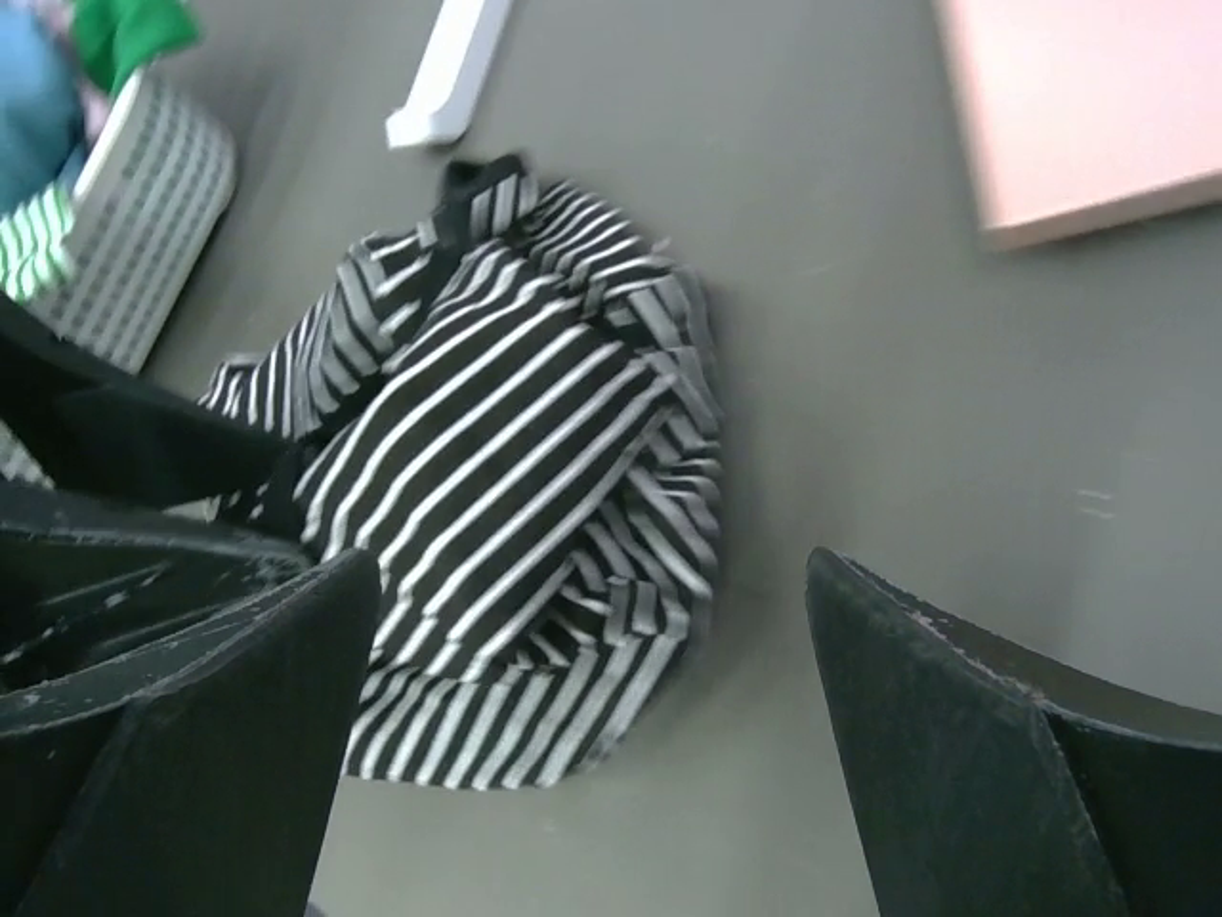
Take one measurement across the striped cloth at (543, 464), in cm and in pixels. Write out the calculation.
Physical size: about 13.5 cm
Edges: (315, 553), (712, 399)
Apparent size = sqrt((712 - 315)^2 + (553 - 399)^2) = 426 px
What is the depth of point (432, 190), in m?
0.40
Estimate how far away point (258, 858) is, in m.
0.10
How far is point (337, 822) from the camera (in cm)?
30.7
